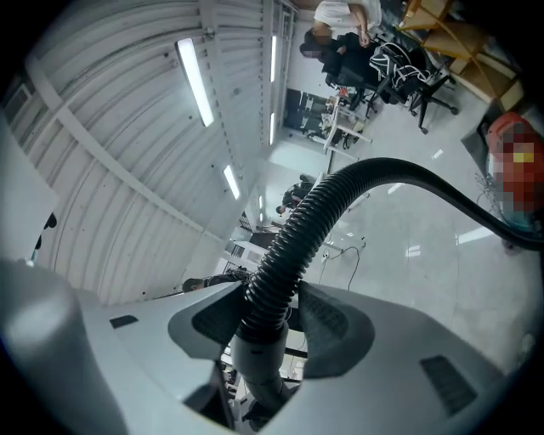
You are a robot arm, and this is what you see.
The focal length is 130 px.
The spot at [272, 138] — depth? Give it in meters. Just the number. 4.03
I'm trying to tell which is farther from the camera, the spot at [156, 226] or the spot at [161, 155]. spot at [156, 226]
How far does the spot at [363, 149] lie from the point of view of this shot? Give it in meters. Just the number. 2.02
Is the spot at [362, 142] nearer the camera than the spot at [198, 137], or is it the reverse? spot at [198, 137]
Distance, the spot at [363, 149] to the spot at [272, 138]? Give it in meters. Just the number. 3.05
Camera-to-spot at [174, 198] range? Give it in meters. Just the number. 1.90
